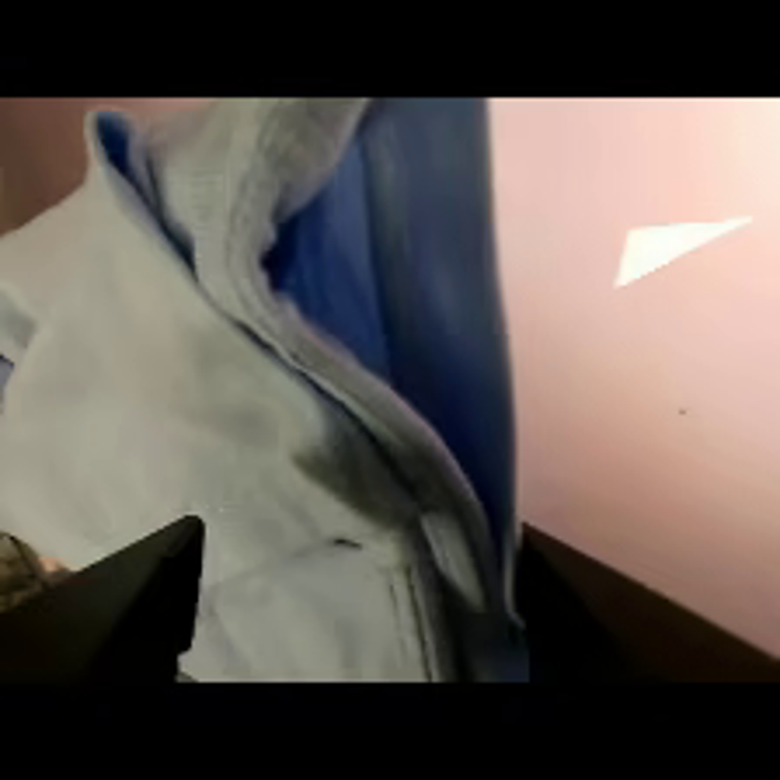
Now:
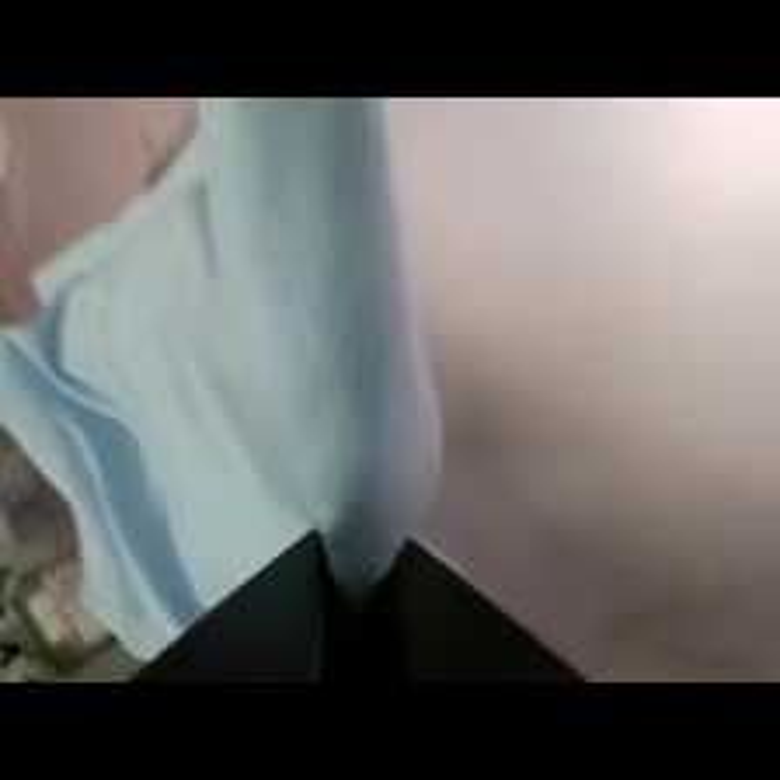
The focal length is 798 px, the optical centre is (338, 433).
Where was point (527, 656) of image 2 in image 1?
on the gripper
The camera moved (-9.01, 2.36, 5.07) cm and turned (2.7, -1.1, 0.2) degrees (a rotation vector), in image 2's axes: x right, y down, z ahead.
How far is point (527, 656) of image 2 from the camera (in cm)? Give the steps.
Match in image 1: it moves with the camera, so can't triangulate
Depth ≈ 14.5 cm
